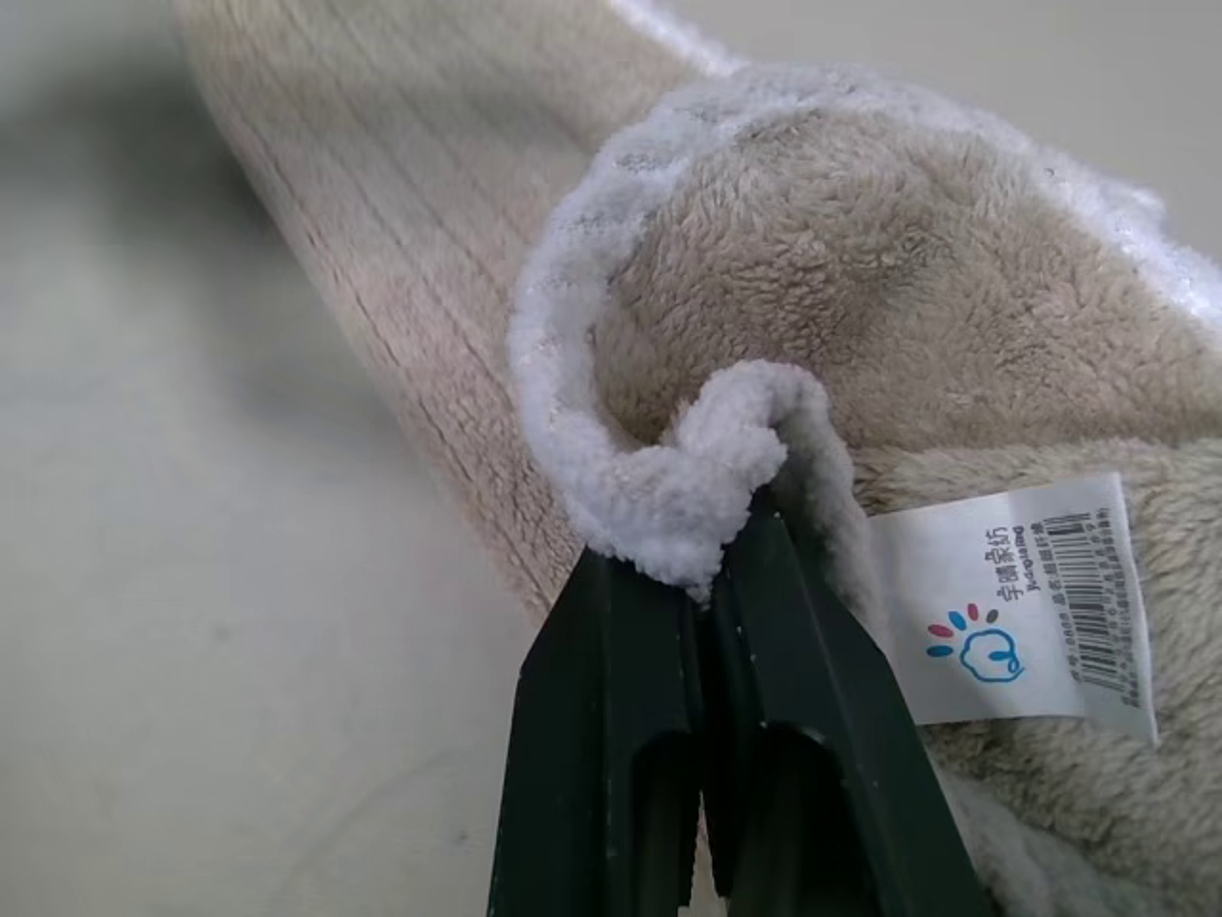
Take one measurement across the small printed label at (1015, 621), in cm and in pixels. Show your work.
True span ≈ 2.6 cm
Edge pixels: (996, 493), (1029, 716)
Span in the image = √((1029 − 996)² + (716 − 493)²) = 225 px
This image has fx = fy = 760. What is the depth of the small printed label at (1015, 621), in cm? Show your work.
Depth = focal length × true span ÷ span in the image = 760 × 2.6 ÷ 225 = 8.8 cm
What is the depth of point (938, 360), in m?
0.102
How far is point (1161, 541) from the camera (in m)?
0.090
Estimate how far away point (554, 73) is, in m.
0.153
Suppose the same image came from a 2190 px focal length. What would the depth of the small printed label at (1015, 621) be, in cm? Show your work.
Depth = focal length × true span ÷ span in the image = 2190 × 2.6 ÷ 225 = 25.3 cm
